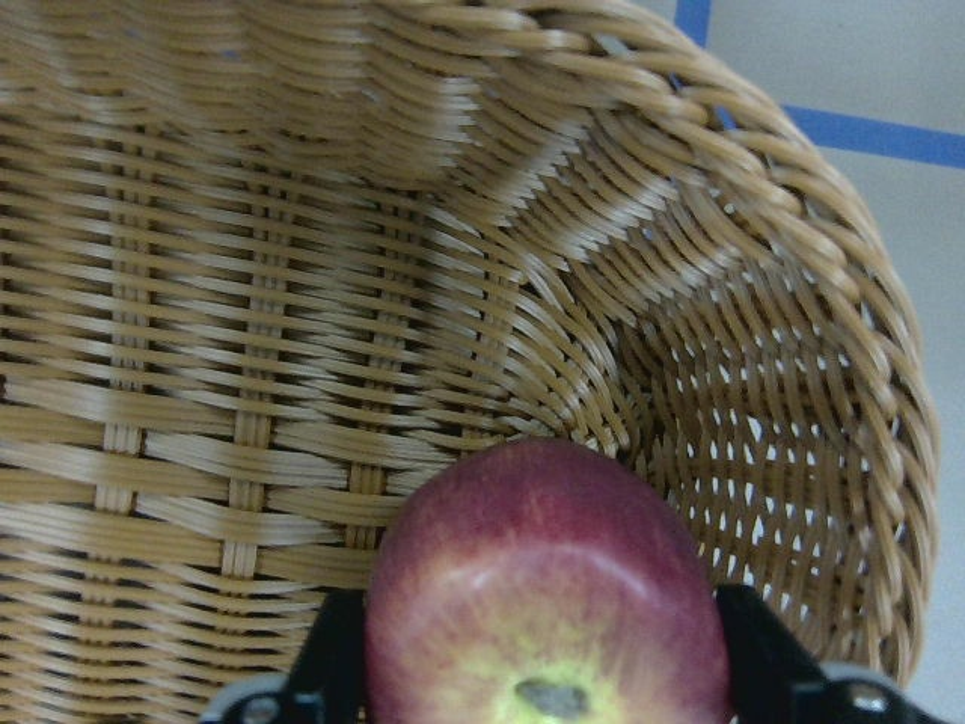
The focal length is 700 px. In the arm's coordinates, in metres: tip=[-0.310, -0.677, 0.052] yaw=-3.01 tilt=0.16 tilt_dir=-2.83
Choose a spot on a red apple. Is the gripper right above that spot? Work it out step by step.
Red apple: pixel (542, 573)
Going straight down, the gripper lands at: (537, 614)
Offset right in the picture ≈ -0.006 m
Offset up in the picture ≈ 0.022 m
Picture right, in the arm's axes = (cos(yaw), sin(yaw)) = (cos(-3.01), sin(-3.01)) = (-0.991, -0.131)
Picture up, in the arm's axes = (-sin(yaw), cos(yaw)) = (0.131, -0.991)
Move = offset right × picture right + offset up × picture up = -0.006 × (-0.991, -0.131) + 0.022 × (0.131, -0.991) = (0.009, -0.021) m
Goal = tip + move = (-0.310, -0.677) + (0.009, -0.021) = (-0.301, -0.698) m
Distance to move = √(0.009² + (-0.021)²) = 0.023 m
Lined up (within 0.02 m)? 0.023 ≥ 0.02, so no
